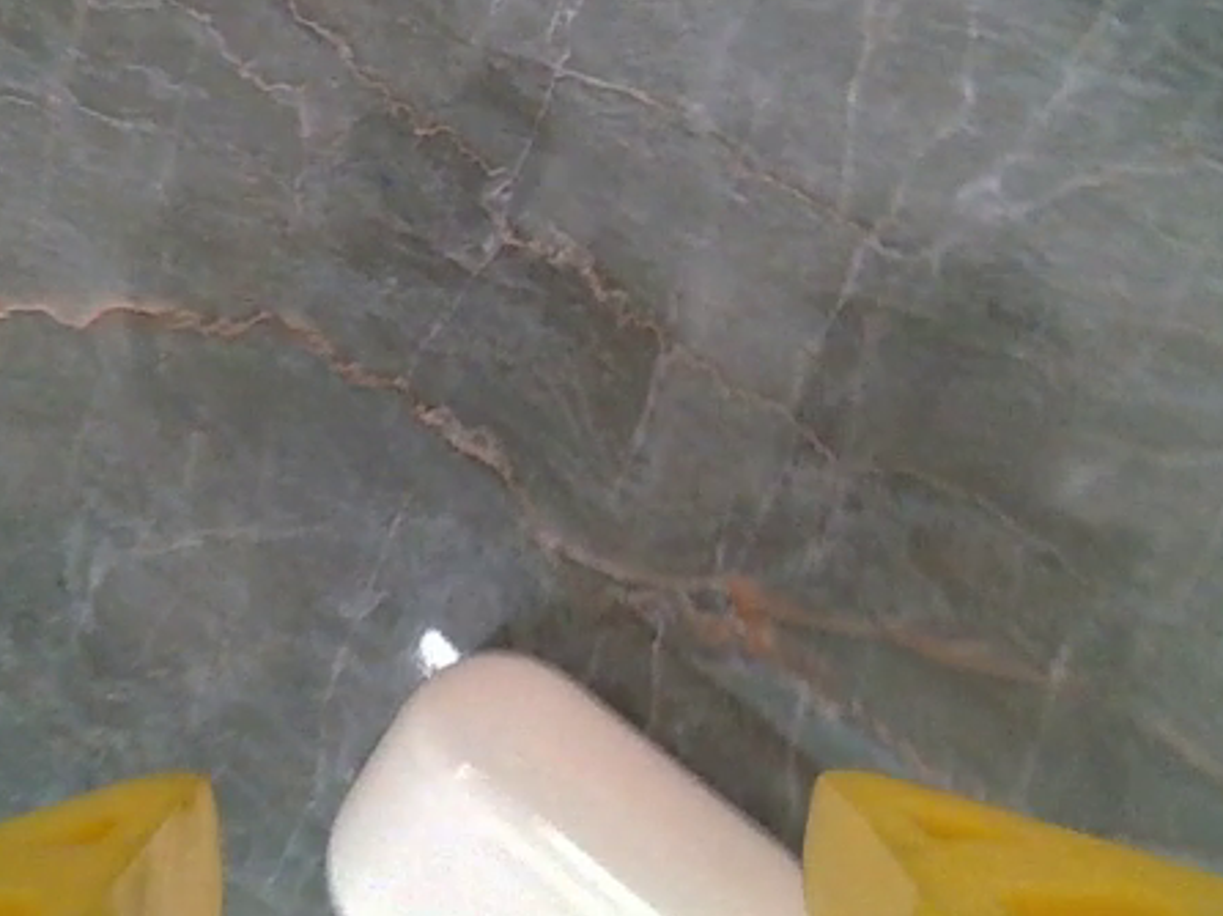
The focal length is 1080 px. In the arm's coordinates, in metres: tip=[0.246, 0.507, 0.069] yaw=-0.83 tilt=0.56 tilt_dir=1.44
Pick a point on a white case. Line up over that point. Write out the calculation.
White case: at (566, 895)
Spot straight below the gripper: (624, 706)
Error right in the picture ≈ -0.005 m
Error up in the picture ≈ -0.020 m
Picture right, in the arm's axes = (cos(yaw), sin(yaw)) = (cos(-0.83), sin(-0.83)) = (0.675, -0.738)
Picture up, in the arm's axes = (-sin(yaw), cos(yaw)) = (0.738, 0.675)
Move = error right · picture right + error up · picture up = -0.005 · (0.675, -0.738) + (-0.020) · (0.738, 0.675) = (-0.018, -0.010) m
Goal = tip + move = (0.246, 0.507) + (-0.018, -0.010) = (0.228, 0.497) m
Length of the move = √((-0.018)² + (-0.010)²) = 0.021 m
Already lined up (within 0.02 m)? 0.021 ≥ 0.02, so no
